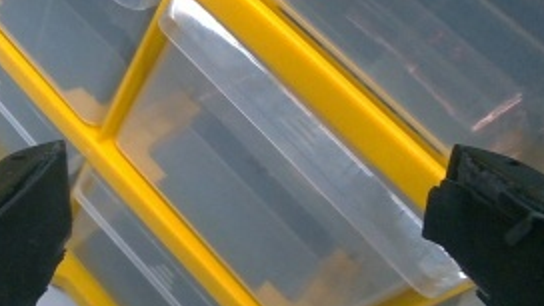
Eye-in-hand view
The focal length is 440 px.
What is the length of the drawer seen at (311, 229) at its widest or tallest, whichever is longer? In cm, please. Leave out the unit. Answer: 11.0
